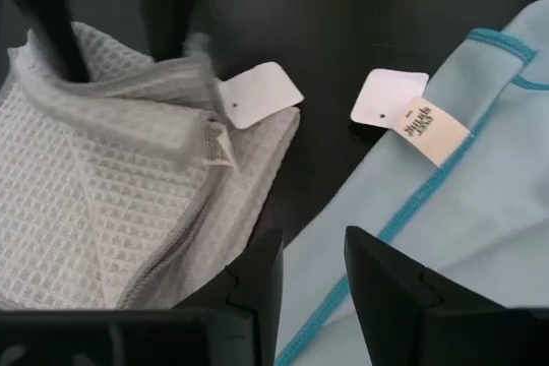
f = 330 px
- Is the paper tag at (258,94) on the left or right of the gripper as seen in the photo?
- left
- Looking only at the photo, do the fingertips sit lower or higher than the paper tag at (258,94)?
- lower
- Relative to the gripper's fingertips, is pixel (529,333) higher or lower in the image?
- lower
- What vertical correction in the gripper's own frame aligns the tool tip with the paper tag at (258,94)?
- up 3.9 cm
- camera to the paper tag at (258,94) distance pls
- 21.4 cm
